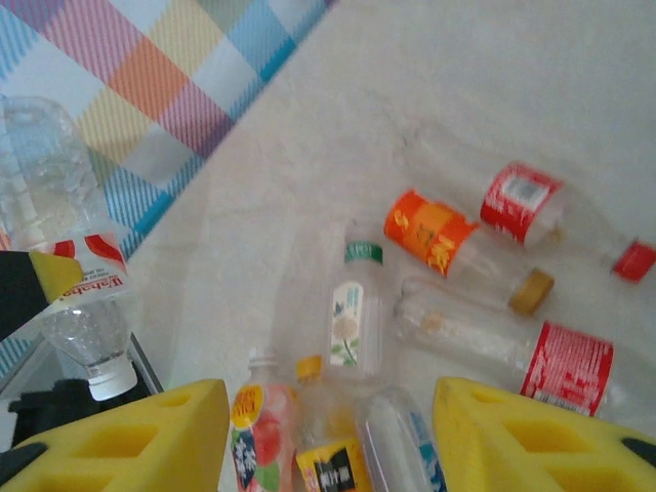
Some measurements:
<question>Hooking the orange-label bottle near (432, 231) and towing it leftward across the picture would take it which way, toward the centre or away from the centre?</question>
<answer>toward the centre</answer>
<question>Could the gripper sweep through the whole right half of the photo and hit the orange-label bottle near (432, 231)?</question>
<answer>yes</answer>
